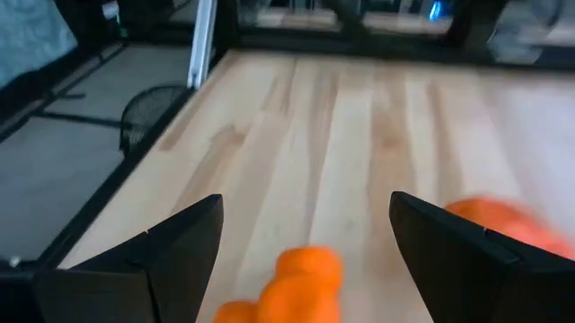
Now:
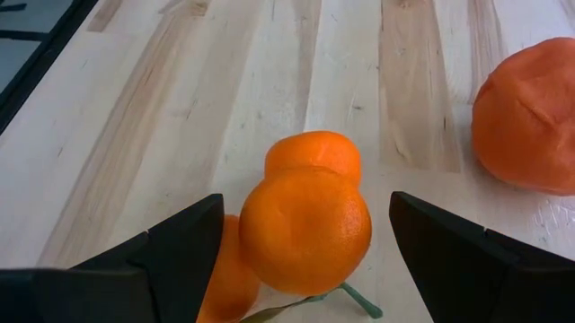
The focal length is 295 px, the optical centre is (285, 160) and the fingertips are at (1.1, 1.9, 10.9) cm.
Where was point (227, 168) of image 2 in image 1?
[251, 263]
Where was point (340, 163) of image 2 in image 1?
[326, 271]
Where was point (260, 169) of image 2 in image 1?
[272, 268]
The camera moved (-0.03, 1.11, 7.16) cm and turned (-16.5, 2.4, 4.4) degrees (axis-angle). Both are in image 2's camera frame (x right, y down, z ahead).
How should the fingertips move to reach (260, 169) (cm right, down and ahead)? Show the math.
Match in image 1: (272, 268)
Lens distortion: small, but there's too little parallax to triangulate reliably
Depth ≈ 16.4 cm
Right of the camera = (x − centre x) × depth ÷ focal length = (260 − 285) × 16.4 ÷ 295 = -1.4 cm
Down from the camera = (y − centre y) × depth ÷ focal length = (169 − 160) × 16.4 ÷ 295 = 0.5 cm
From the fingertips = (right, down, depth) − fingertips = (-1.4, 0.5, 16.4) − (1.1, 1.9, 10.9) = (-2.5, -1.4, 5.5) cm
Between the fingers? no
